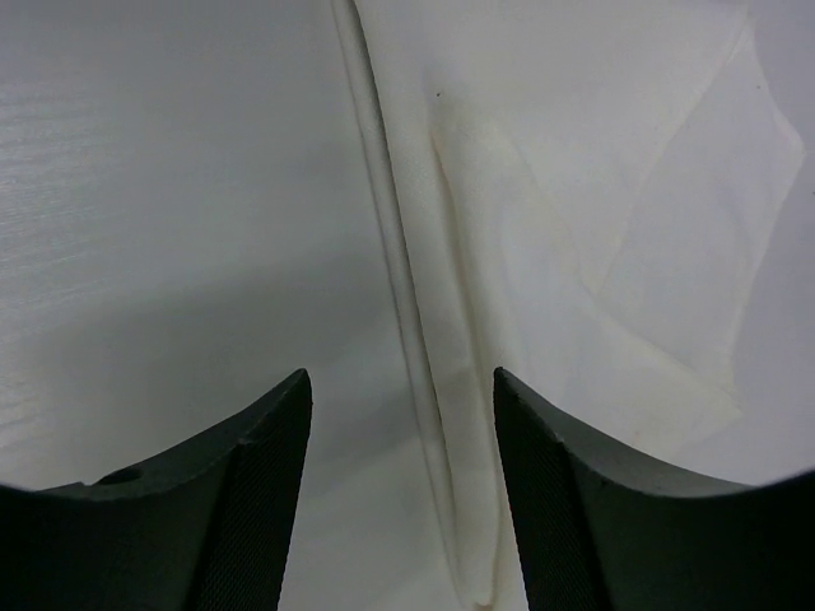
How should I move, left or right, to get my gripper in line with the plain white soft cloth napkin located at (583, 162)?
A: left
B: right
B
Along the approach direction, how far is the plain white soft cloth napkin located at (583, 162) past the fingertips?
A: 50.3 centimeters
B: 30.0 centimeters
C: 10.7 centimeters
D: 17.9 centimeters
C
